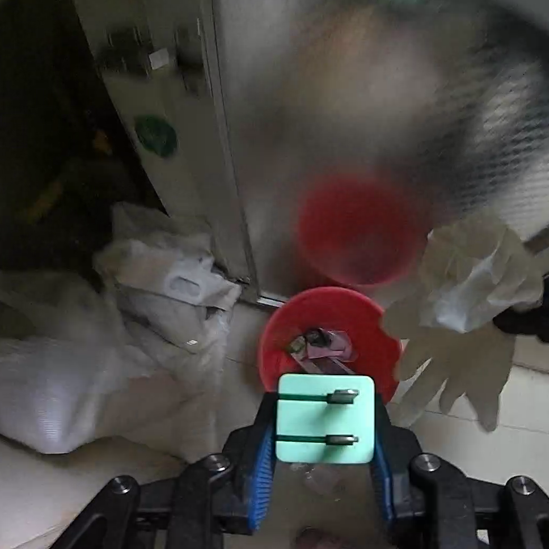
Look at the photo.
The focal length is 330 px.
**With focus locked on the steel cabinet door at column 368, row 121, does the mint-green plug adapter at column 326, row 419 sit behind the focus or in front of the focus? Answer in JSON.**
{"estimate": "in front of the focus"}

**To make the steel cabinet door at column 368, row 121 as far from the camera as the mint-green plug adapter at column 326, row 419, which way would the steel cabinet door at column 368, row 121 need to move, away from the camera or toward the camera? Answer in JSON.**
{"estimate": "toward the camera"}

